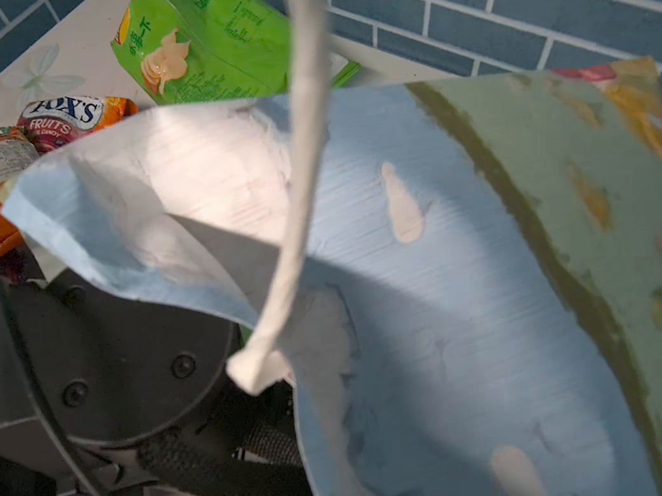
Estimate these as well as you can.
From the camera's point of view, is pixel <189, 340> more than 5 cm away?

yes

